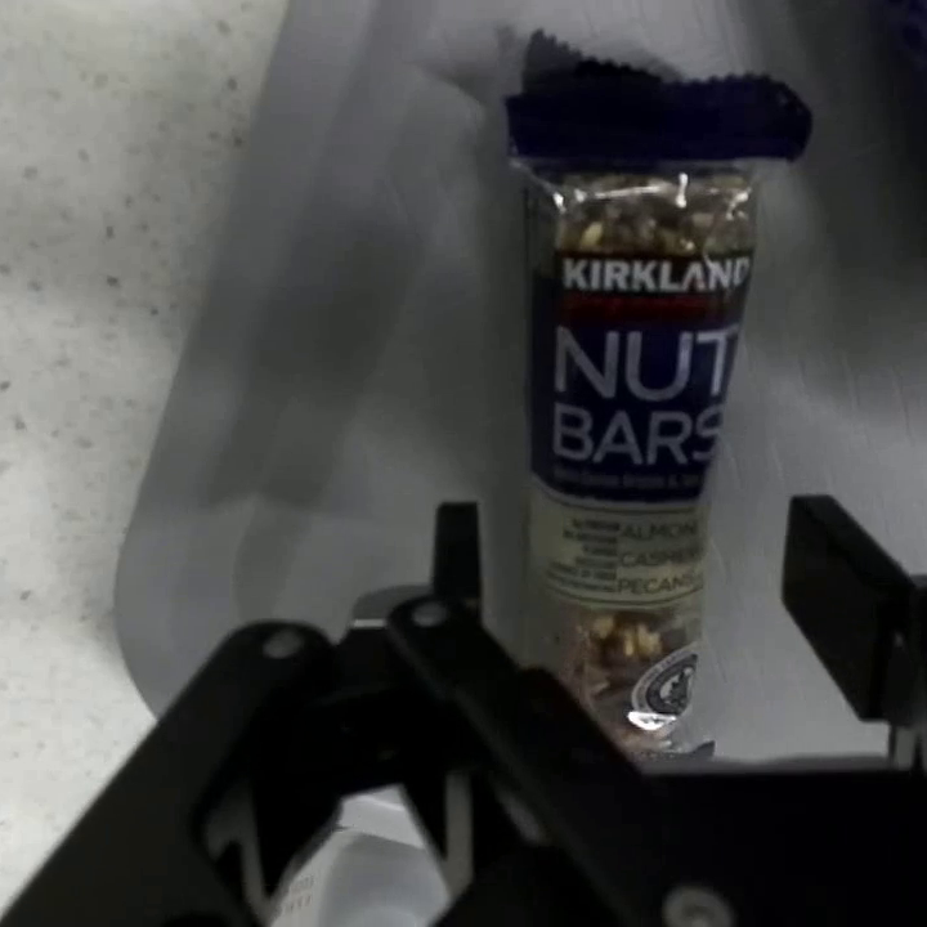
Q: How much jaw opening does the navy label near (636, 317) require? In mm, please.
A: 33
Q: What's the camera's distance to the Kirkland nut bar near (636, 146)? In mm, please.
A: 141
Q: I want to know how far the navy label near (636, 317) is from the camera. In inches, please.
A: 6.0
